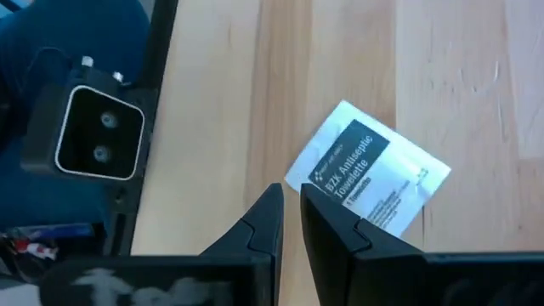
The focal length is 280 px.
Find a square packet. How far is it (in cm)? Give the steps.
Position in the image: (376, 173)
Edge pixels: (311, 139), (420, 208)
Size in the image = √((420 - 311)² + (208 - 139)²) = 129 px
Physical size ≈ 5.7 cm
Distance from the camera = focal length · physical size / size in the image = 280 · 5.7 / 129 = 12.4 cm
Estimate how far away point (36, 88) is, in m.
0.406
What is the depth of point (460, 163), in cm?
11.7
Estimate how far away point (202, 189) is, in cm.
15.3
